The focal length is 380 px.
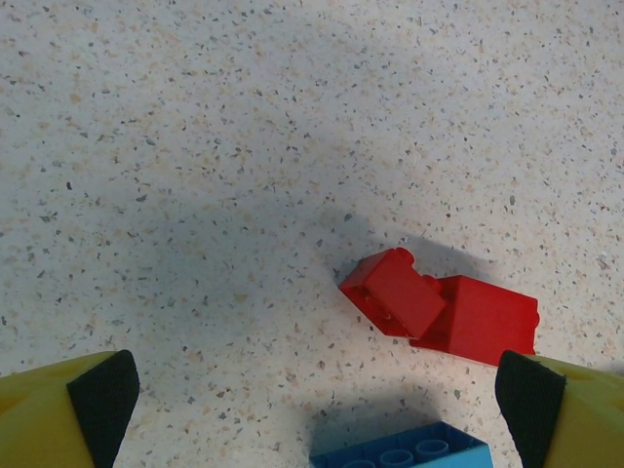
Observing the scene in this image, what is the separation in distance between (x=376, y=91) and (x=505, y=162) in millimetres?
82

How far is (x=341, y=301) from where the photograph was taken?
0.171 m

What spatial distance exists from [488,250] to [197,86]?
0.165 metres

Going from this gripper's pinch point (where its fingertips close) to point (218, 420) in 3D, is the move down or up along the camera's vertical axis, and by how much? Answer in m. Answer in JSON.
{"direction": "down", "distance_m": 0.040}

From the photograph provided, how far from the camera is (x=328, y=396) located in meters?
0.162

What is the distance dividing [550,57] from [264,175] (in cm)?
19.6

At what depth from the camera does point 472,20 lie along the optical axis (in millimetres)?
223

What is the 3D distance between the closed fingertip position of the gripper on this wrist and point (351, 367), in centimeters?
7.9

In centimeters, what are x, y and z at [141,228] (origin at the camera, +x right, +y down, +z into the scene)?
(-7.1, -0.2, 15.8)

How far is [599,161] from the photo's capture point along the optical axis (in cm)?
22.4

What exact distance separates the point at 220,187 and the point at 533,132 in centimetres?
17.9

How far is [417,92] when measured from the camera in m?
0.204

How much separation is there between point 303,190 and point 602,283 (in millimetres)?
173

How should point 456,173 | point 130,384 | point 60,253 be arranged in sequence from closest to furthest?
point 130,384, point 60,253, point 456,173

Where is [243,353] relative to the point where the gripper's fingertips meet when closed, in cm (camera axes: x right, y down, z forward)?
(-3.0, 1.6, 6.4)

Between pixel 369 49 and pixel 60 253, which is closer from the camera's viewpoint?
pixel 60 253

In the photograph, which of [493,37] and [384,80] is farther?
[493,37]

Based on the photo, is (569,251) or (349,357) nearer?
(349,357)

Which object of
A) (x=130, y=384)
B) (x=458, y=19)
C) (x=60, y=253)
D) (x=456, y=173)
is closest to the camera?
(x=130, y=384)

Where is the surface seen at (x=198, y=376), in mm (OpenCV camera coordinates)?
(-46, 58, 152)

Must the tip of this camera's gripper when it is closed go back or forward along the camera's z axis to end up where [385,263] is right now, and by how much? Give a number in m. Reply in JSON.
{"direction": "forward", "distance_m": 0.056}

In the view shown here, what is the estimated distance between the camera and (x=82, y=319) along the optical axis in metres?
0.146

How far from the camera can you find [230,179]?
0.560 ft

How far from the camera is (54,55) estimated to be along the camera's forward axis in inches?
6.45

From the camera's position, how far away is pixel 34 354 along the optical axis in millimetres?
140

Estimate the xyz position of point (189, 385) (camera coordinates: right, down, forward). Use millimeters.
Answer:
(-49, 61, 150)

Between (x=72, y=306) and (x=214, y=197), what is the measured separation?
70 millimetres
